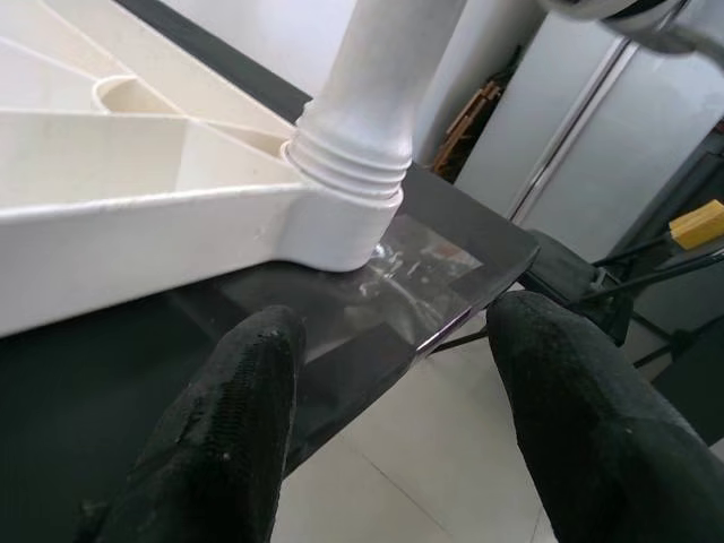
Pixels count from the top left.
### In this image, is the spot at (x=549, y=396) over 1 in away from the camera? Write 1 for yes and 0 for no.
1

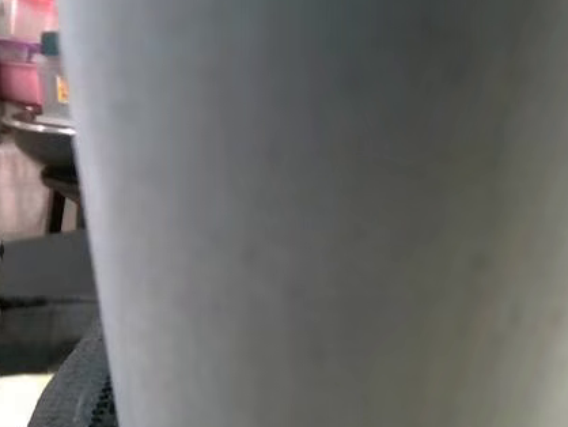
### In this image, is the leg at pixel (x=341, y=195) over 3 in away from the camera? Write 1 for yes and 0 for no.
0

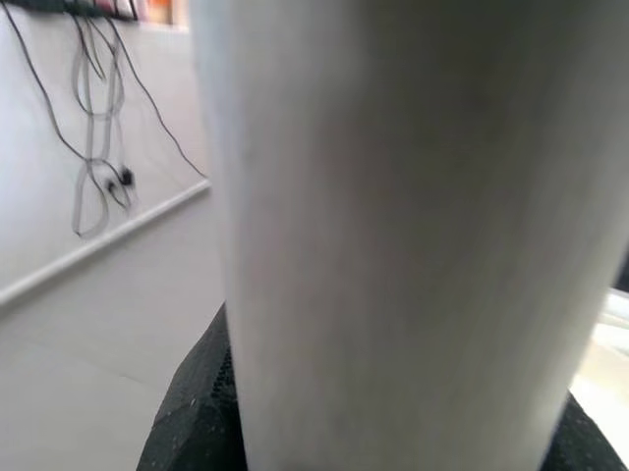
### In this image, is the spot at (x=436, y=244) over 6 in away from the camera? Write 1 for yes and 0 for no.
0

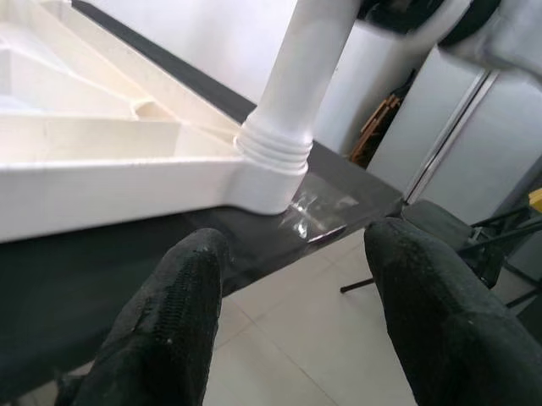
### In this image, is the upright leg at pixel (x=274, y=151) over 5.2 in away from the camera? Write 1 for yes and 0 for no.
1

